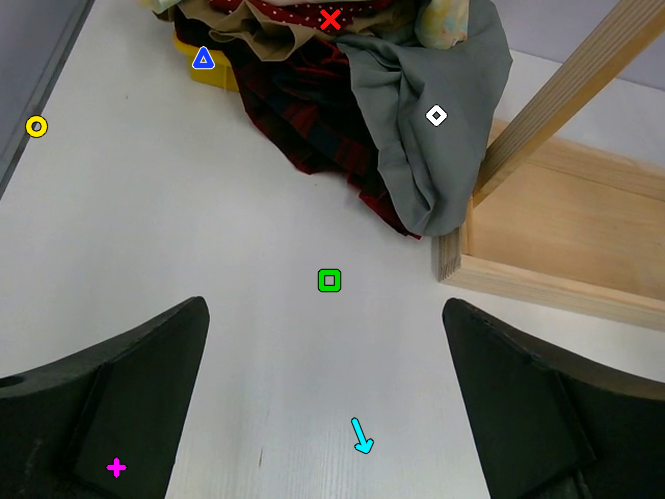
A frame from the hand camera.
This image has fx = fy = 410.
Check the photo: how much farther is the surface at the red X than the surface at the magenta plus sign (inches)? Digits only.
14.1
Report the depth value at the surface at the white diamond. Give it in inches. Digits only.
16.1
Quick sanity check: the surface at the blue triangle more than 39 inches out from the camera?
no
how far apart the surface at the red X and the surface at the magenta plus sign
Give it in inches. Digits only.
18.6
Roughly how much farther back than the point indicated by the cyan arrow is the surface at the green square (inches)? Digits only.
2.5
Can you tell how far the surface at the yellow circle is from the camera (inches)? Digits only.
17.4
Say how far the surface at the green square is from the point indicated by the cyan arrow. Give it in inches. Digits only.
6.8
